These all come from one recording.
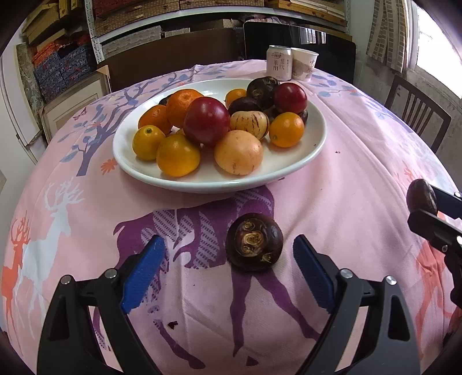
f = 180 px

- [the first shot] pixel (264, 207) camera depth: 14 centimeters.
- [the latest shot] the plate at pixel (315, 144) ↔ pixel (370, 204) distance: 9 centimeters.
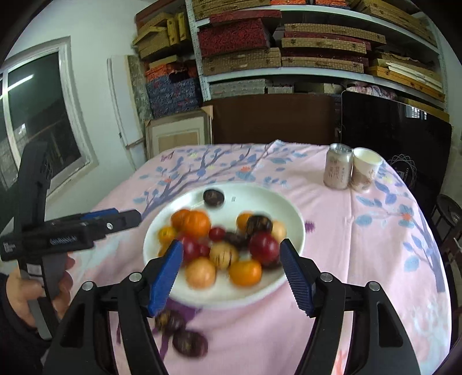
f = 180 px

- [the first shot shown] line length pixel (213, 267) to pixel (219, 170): 9 centimeters.
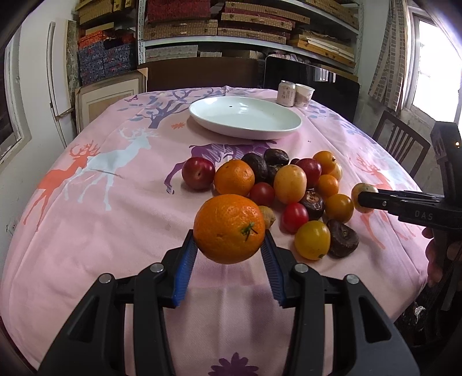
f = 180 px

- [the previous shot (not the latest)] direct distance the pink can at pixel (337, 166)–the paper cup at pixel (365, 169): 6 centimeters.
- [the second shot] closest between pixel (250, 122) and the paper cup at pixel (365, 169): The paper cup at pixel (365, 169).
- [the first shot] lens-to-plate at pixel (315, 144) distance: 15 centimeters.
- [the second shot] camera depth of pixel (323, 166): 43 centimeters.
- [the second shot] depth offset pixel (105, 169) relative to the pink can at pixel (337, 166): 80 centimeters.
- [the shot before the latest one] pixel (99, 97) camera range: 91 centimeters.
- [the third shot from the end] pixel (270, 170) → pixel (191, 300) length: 13 centimeters.
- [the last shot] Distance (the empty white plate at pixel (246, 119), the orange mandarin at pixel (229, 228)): 36 centimeters.
